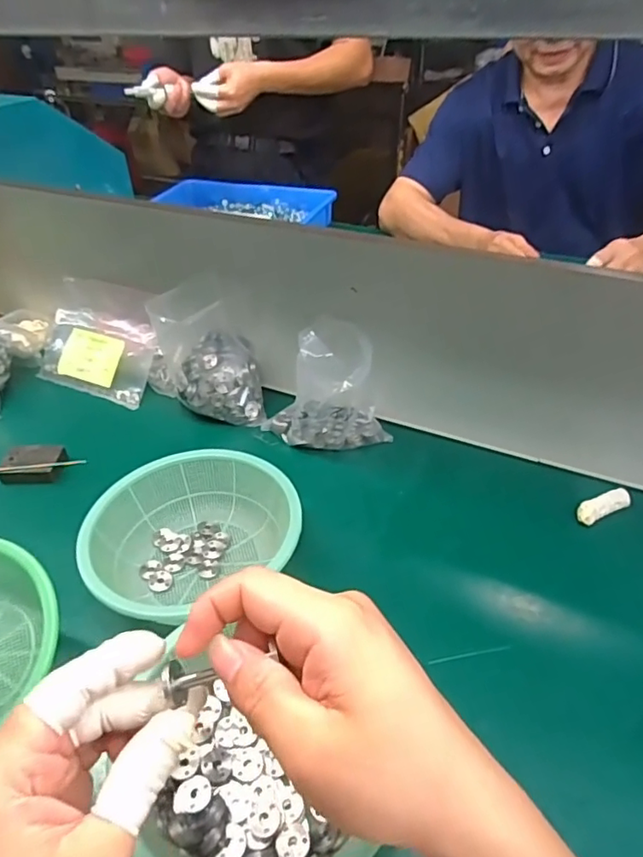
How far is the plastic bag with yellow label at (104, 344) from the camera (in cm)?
76.7
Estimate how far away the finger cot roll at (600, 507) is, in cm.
55.8
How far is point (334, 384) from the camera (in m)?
0.60
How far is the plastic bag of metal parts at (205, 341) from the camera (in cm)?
70.6
